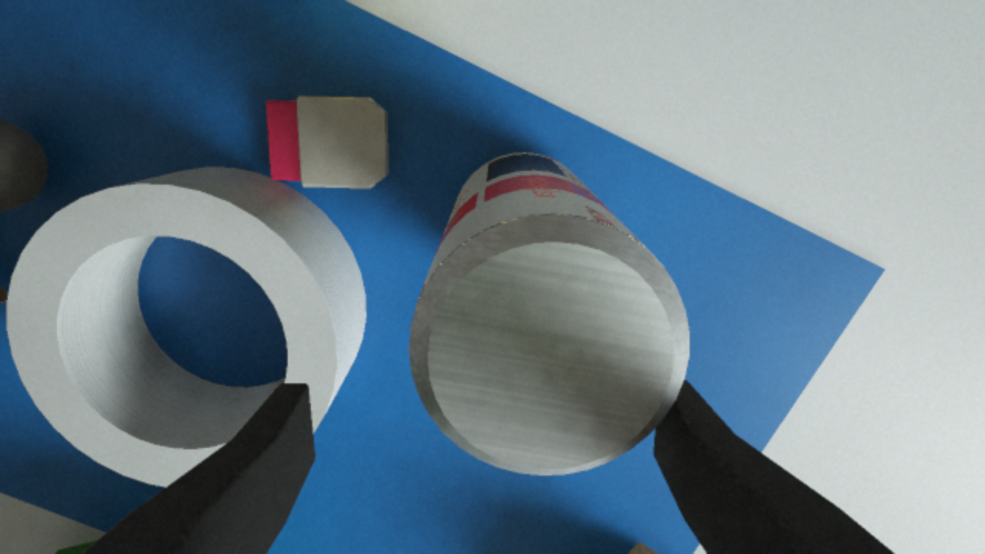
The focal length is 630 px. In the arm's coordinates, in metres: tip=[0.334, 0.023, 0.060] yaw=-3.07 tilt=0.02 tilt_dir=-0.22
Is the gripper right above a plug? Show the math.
Plug: pixel (328, 140)
Going straight down, the gripper lands at: (490, 280)
Gap right in the picture ≈ -0.058 m
Gap up in the picture ≈ 0.055 m
Picture right, in the arm's axes = (cos(yaw), sin(yaw)) = (cos(-3.07), sin(-3.07)) = (-0.997, -0.072)
Picture up, in the arm's axes = (-sin(yaw), cos(yaw)) = (0.072, -0.997)
Move = gap right × picture right + gap up × picture up = -0.058 × (-0.997, -0.072) + 0.055 × (0.072, -0.997) = (0.062, -0.051) m
Target = tip + move = (0.334, 0.023) + (0.062, -0.051) = (0.396, -0.028) m
Distance to move = √(0.062² + (-0.051)²) = 0.080 m
Lined up (within 0.02 m)? 0.080 ≥ 0.02, so no
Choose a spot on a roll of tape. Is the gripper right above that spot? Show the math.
Roll of tape: pixel (111, 345)
Going straight down, the gripper lands at: (490, 280)
Gap right in the picture ≈ -0.141 m
Gap up in the picture ≈ -0.018 m
Picture right, in the arm's axes = (cos(yaw), sin(yaw)) = (cos(-3.07), sin(-3.07)) = (-0.997, -0.072)
Picture up, in the arm's axes = (-sin(yaw), cos(yaw)) = (0.072, -0.997)
Move = gap right × picture right + gap up × picture up = -0.141 × (-0.997, -0.072) + (-0.018) × (0.072, -0.997) = (0.139, 0.028) m
Target = tip + move = (0.334, 0.023) + (0.139, 0.028) = (0.473, 0.051) m
Distance to move = √(0.139² + 0.028²) = 0.142 m
Lined up (within 0.02 m)? 0.142 ≥ 0.02, so no
